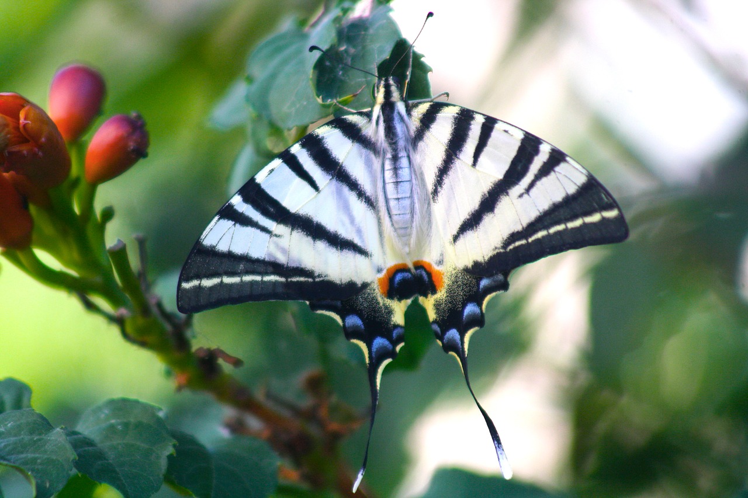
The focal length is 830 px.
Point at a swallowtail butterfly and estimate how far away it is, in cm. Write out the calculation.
Position in the image: (398, 226)
Endpoints: (184, 264), (608, 193)
Apparent size = √((608 − 184)² + (264 − 193)²) = 430 px
Real size ≈ 6.6 cm
Depth = focal length × real size ÷ apparent size = 830 × 6.6 ÷ 430 = 12.7 cm
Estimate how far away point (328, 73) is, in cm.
11.6
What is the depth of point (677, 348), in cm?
15.9
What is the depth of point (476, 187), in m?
0.129
